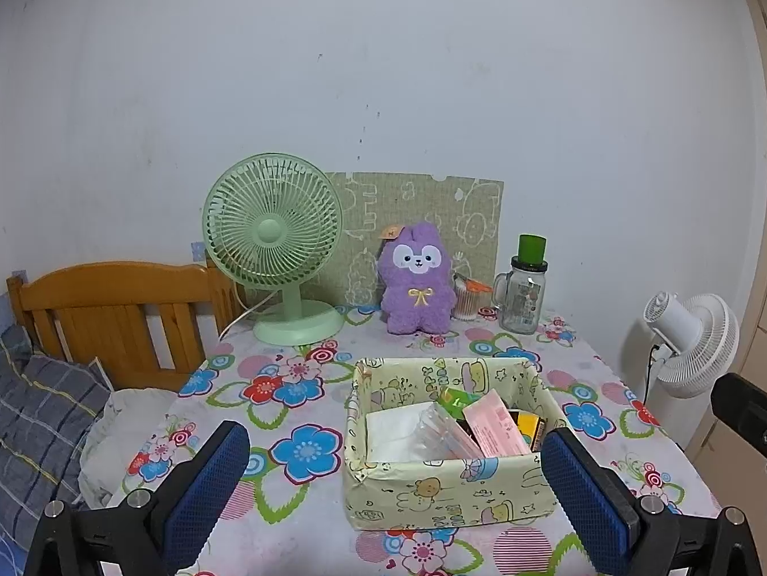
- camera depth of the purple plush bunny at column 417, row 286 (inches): 24.8
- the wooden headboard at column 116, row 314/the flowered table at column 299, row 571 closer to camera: flowered table
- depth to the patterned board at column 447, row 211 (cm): 69.7
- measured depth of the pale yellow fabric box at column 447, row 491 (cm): 24.8
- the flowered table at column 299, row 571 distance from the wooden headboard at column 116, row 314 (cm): 82.8
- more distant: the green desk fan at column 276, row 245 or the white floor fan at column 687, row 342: white floor fan
